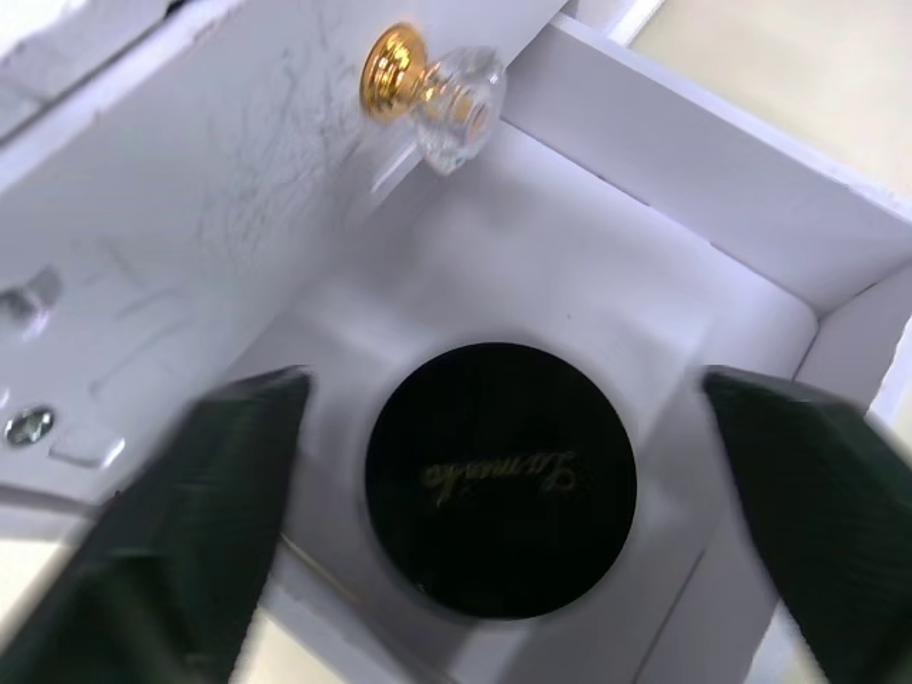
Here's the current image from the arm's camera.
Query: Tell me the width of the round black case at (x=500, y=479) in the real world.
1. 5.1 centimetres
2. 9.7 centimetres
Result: 1. 5.1 centimetres
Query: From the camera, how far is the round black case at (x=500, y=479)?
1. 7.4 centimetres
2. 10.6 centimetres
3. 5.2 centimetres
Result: 2. 10.6 centimetres
